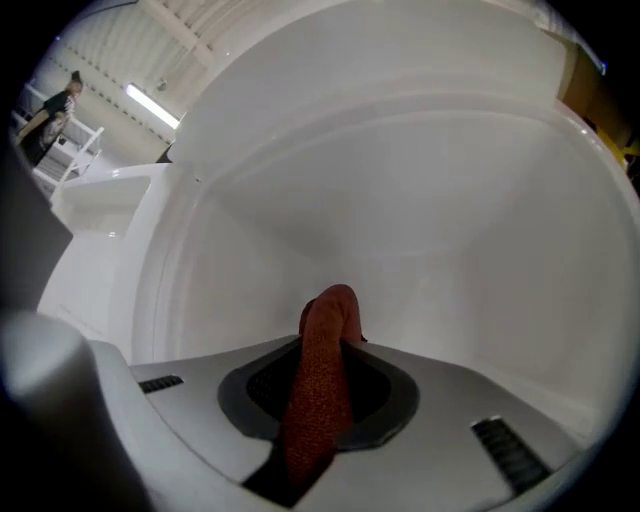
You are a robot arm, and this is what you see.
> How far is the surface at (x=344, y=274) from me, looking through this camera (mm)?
Maybe 177 millimeters.
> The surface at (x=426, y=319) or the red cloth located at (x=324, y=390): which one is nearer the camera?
It's the red cloth located at (x=324, y=390).
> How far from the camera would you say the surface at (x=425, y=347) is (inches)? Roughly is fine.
Estimated at 5 inches.
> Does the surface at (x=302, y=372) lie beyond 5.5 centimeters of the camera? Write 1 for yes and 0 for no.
1
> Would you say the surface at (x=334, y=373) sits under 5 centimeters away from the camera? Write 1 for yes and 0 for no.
0
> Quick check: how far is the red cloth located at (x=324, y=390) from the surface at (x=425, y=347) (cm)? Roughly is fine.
Estimated: 14 centimeters.
